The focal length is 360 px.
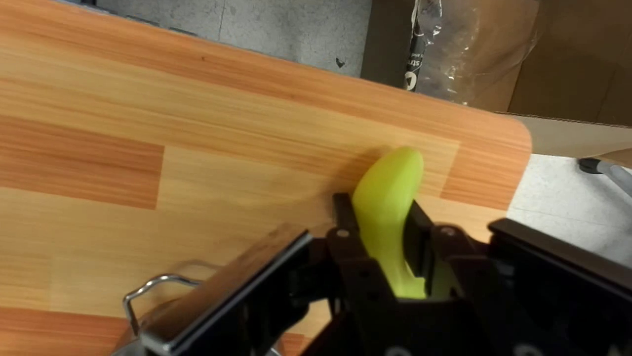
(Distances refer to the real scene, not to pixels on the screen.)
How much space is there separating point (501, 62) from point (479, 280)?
0.819 meters

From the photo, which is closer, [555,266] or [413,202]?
[555,266]

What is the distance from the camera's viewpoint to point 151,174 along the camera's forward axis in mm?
159

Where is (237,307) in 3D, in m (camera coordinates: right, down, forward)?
(-0.019, 0.032, 0.090)

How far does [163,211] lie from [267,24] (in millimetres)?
655

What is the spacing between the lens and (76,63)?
5.52 inches

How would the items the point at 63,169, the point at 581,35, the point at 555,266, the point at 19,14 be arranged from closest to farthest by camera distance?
the point at 555,266 → the point at 19,14 → the point at 63,169 → the point at 581,35

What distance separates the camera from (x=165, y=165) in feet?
0.520

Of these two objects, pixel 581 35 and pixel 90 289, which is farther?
pixel 581 35

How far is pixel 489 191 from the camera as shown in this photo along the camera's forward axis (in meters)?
0.187

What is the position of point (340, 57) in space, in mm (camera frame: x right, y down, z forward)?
(54, -260, 775)

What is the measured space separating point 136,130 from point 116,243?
0.054m

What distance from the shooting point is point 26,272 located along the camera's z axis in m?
0.165

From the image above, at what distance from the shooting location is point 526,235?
0.395ft

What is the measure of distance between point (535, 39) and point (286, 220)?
0.809 metres

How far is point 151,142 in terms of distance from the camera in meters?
0.154

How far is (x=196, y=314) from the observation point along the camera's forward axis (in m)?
0.088

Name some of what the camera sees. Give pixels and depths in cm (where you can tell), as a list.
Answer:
- pot [129, 347]
- yellow-green banana [387, 197]: 15.0 cm
